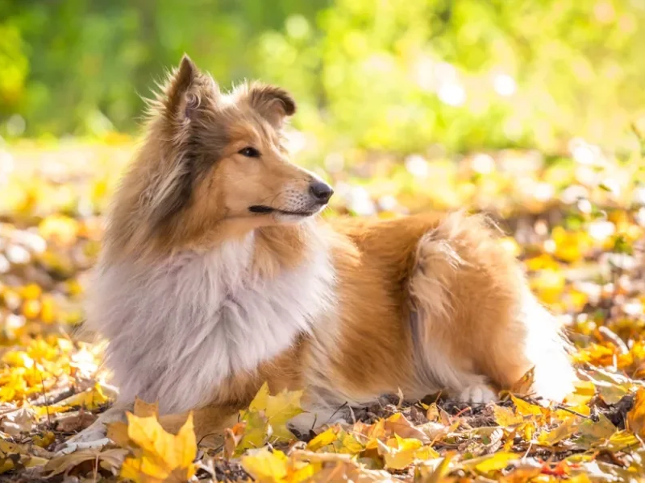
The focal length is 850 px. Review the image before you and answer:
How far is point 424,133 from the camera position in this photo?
10.2 m

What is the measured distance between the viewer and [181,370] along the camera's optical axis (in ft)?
11.5

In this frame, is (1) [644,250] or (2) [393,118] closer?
(1) [644,250]

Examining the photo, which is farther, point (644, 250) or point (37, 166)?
point (37, 166)

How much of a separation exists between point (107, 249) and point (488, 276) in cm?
183

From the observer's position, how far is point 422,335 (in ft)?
13.8

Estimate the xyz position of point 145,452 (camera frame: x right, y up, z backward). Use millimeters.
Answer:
(-529, -630, -2515)

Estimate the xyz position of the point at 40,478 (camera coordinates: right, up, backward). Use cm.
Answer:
(-94, -80, -281)

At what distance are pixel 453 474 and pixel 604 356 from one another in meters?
1.97

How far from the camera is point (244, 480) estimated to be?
261 cm

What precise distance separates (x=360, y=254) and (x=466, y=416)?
96cm

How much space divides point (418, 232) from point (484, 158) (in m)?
4.96

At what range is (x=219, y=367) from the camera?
345cm

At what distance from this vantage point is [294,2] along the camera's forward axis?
13548 millimetres

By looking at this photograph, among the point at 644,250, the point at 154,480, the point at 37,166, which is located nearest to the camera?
the point at 154,480

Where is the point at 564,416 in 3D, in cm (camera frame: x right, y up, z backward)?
(95, -69, -333)

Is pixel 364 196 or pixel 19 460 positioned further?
pixel 364 196

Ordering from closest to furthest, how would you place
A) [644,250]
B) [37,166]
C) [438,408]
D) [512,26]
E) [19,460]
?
[19,460] < [438,408] < [644,250] < [37,166] < [512,26]

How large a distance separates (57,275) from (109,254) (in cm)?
343

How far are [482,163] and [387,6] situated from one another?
428cm

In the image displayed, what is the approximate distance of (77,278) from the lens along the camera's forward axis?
6.81 m

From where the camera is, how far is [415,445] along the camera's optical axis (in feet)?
9.39

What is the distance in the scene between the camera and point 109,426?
2686mm
